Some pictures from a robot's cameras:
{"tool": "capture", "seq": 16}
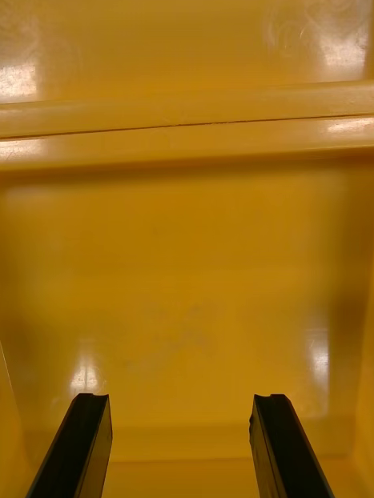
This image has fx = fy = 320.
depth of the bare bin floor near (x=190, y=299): 9.8 inches.
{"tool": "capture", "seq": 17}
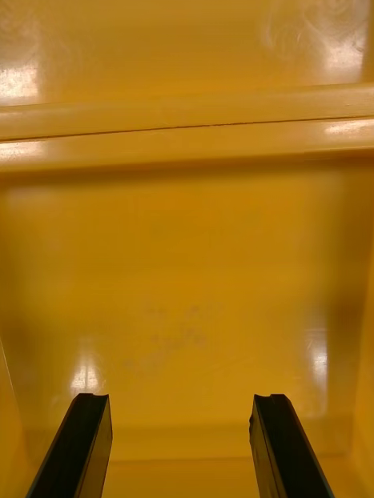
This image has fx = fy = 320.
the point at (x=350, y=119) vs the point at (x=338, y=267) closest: The point at (x=350, y=119).
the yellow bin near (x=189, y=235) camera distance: 9.3 inches.
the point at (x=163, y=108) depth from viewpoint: 6.0 inches.
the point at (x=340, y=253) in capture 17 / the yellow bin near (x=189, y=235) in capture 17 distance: 4.6 inches.
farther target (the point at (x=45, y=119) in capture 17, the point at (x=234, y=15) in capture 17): The point at (x=234, y=15) in capture 17.
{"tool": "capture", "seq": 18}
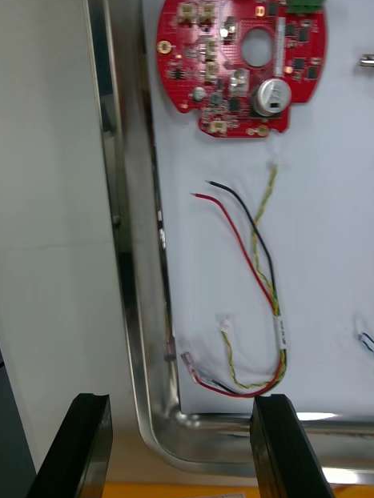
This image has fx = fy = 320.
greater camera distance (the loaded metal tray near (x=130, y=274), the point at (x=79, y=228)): The point at (x=79, y=228).
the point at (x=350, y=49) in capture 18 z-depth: 6.6 inches.
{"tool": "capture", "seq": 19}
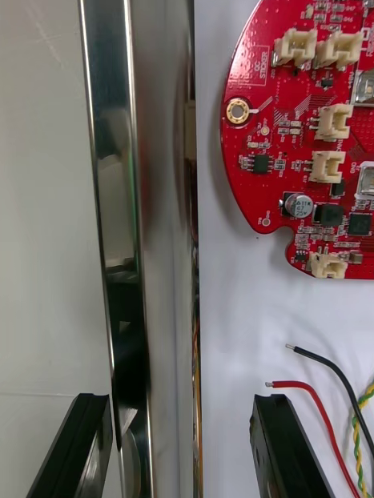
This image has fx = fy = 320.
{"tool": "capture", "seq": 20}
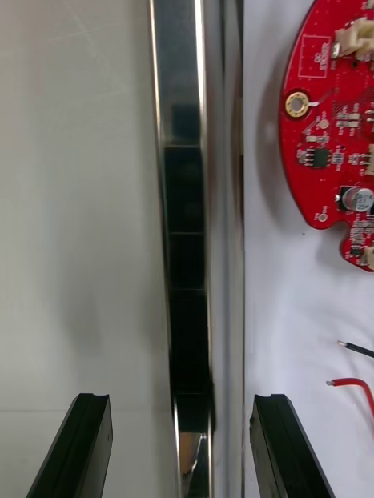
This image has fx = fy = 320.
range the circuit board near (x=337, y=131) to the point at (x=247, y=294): 2.2 inches.
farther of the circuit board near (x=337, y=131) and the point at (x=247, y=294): The point at (x=247, y=294).
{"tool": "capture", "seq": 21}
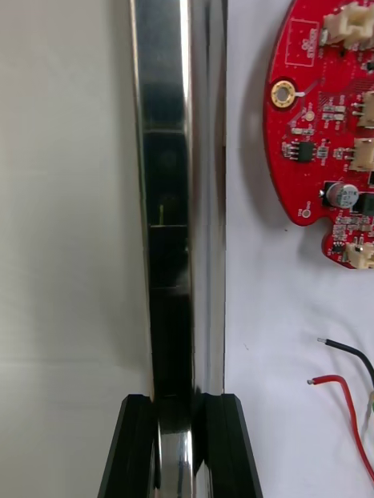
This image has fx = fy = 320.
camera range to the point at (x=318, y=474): 6.0 inches.
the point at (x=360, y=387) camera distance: 5.5 inches.
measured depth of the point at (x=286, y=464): 5.9 inches.
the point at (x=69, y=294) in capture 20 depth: 4.5 inches.
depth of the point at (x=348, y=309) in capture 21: 5.1 inches.
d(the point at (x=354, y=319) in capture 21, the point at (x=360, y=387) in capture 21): 1.3 inches.
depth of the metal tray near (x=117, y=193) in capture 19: 3.0 inches.
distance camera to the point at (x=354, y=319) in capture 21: 5.1 inches.
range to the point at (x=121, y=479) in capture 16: 11.0 inches.
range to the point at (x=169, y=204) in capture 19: 3.6 inches.
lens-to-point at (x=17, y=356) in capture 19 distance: 5.1 inches.
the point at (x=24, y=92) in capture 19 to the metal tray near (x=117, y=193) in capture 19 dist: 2.4 inches.
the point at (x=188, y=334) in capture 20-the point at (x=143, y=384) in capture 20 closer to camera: The point at (x=188, y=334) in capture 20.
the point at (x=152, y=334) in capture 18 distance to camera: 8.0 inches.
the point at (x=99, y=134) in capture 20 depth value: 3.9 inches.
